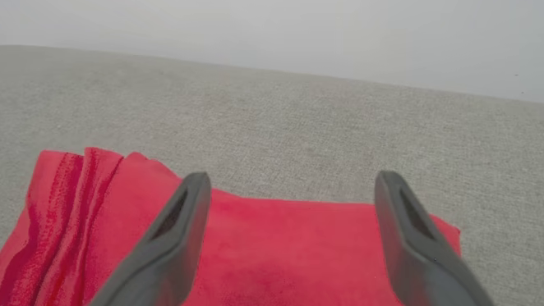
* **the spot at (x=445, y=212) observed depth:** 25.4 centimeters
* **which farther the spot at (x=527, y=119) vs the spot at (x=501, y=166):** the spot at (x=527, y=119)
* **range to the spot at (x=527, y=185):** 27.0 centimeters
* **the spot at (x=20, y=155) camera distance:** 33.7 centimeters
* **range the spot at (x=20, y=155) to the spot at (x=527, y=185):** 38.3 centimeters
